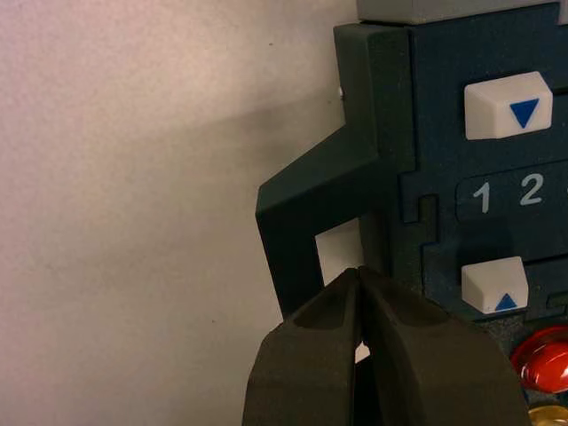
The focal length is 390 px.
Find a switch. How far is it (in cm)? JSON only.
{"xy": [506, 102], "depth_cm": 9.5}
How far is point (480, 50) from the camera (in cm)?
9.9
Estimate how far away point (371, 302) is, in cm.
11.2
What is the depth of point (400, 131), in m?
0.108
